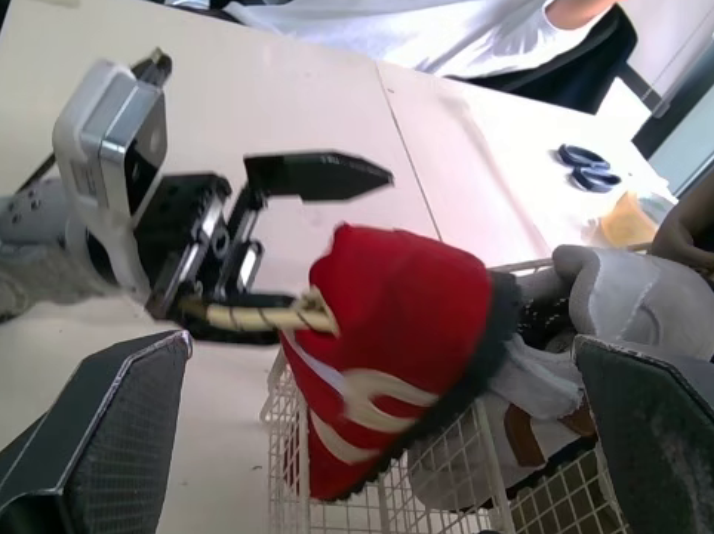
<question>What's the minimum gripper opening that fits around the small red shoe at pixel 427,321 (inches)?</question>
<answer>2.6 in.</answer>
<question>how far away is the small red shoe at pixel 427,321 from the camera in this shot
In inches, please.</question>
<answer>7.2 in.</answer>
